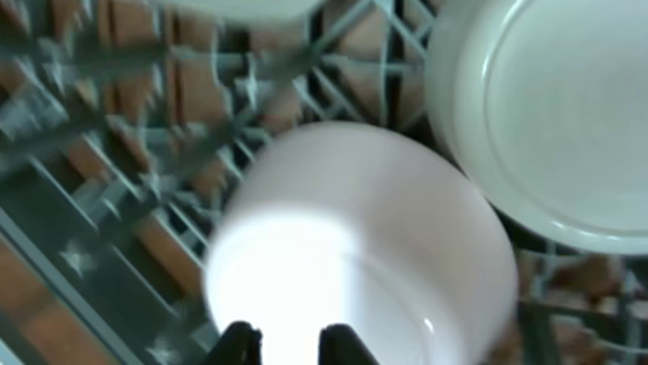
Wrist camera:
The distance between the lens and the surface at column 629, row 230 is 0.170m.
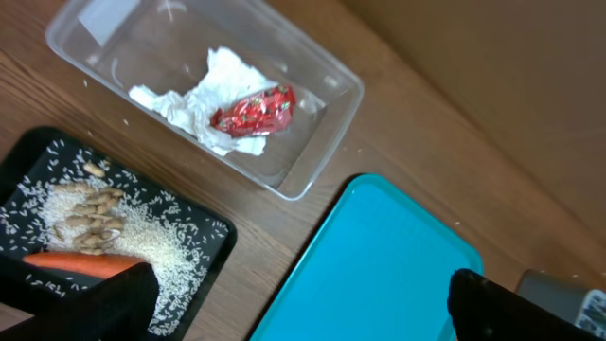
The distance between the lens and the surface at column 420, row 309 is 0.516m.
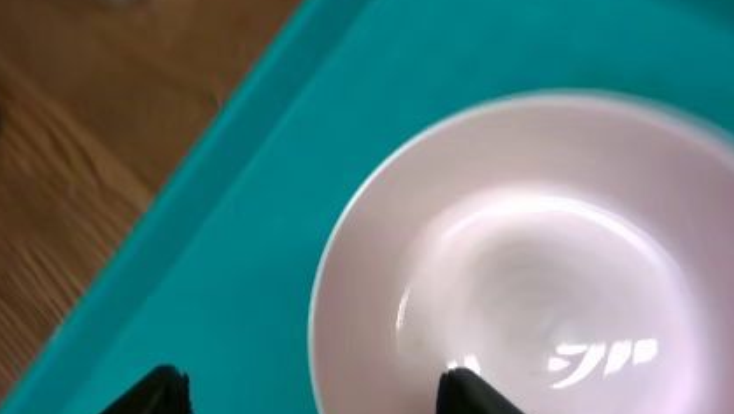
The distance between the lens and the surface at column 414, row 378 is 0.169m.
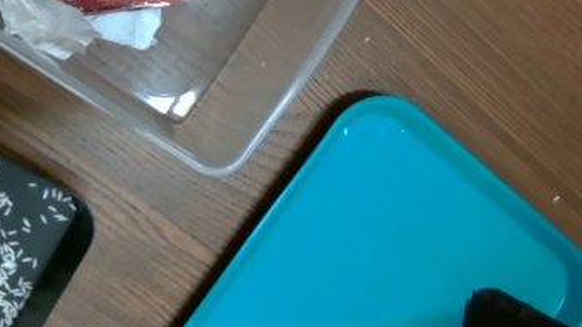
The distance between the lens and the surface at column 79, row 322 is 0.375m.
